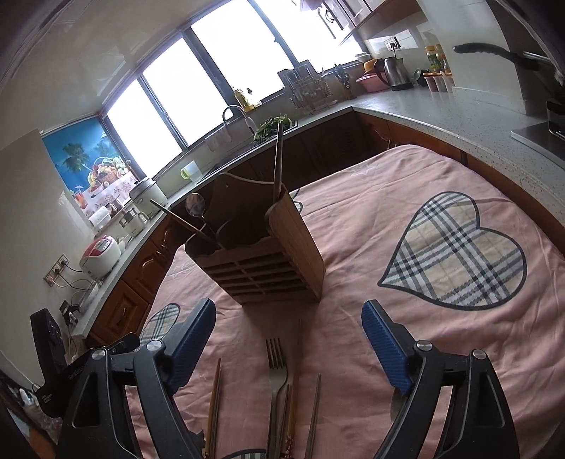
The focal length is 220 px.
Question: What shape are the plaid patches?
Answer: Heart-shaped

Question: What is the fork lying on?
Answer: The pink cloth

Question: Which is the closer of the two, the surface at (290, 258) or the point near (196, 208)?
Answer: the surface at (290, 258)

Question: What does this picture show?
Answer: A robot gripper faces a brown utensil holder, a fork and some thin sticks on a pink cloth, with a kitchen counter and windows behind.

Question: In this photo, does the slanting chopstick near (185, 223) lie less than 20 centimeters from the point the shot was taken from? Answer yes or no.
Answer: no

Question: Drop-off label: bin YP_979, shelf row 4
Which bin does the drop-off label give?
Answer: YP_979

